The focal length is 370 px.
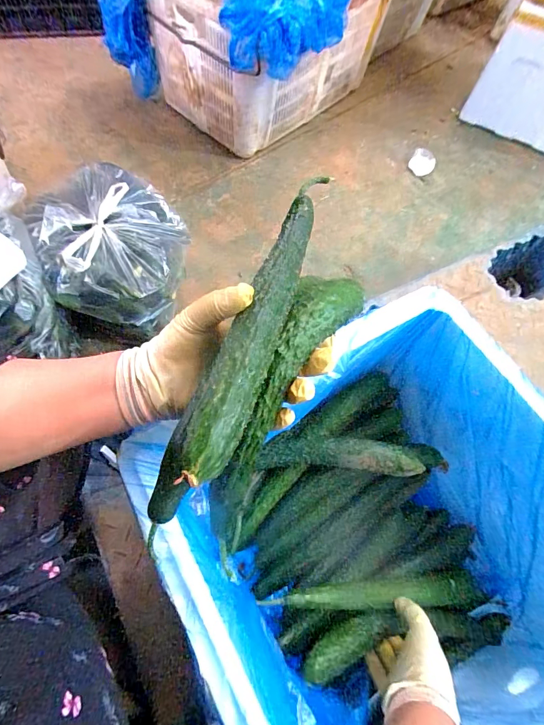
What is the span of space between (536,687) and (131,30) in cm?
149.6

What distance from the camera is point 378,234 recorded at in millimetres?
1073

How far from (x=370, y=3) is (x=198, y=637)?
143.2 cm

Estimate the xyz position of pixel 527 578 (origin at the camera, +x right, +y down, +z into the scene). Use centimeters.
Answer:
(31.7, 27.3, 49.8)

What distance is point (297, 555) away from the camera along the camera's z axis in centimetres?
50.2

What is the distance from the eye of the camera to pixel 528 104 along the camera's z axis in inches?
48.38

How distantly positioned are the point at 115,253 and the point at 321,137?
857 millimetres

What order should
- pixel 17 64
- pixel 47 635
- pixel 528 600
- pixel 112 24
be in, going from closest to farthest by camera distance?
pixel 47 635 → pixel 528 600 → pixel 112 24 → pixel 17 64

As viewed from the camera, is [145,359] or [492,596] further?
[492,596]

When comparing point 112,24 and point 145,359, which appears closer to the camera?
point 145,359

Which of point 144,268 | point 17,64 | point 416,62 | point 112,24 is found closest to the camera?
point 144,268

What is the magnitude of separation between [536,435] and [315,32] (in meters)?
1.00

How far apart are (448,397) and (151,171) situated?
101.8 centimetres

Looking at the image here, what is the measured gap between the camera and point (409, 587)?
1.607 ft

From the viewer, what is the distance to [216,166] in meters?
1.09

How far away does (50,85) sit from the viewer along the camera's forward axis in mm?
1143

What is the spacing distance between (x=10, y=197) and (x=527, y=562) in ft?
3.04

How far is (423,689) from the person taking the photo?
14.19 inches

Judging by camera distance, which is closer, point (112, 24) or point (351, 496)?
point (351, 496)

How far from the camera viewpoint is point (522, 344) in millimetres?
823

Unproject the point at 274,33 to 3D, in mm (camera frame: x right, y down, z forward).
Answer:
(-1, -710, 805)

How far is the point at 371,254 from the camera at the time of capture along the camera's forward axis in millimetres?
1040

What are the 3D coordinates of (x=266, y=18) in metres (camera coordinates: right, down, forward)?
(-0.017, -0.706, 0.764)
